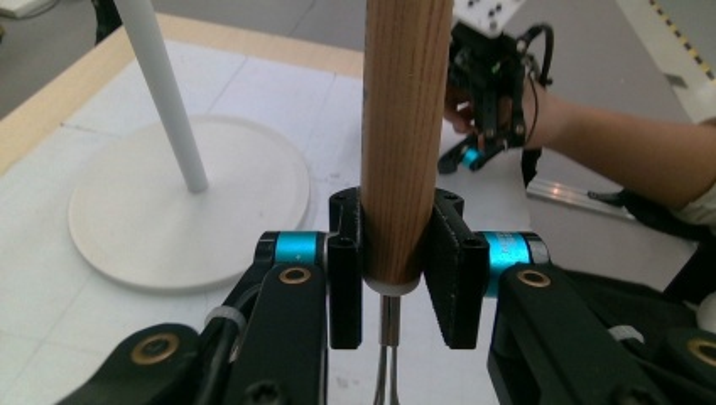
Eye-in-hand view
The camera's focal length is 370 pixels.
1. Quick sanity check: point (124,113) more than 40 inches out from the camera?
no
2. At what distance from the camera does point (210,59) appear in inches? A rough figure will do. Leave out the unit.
19
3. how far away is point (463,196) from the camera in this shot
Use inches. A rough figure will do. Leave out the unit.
15
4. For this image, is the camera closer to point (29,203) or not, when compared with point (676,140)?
yes
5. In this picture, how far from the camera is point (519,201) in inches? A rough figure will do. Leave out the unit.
15
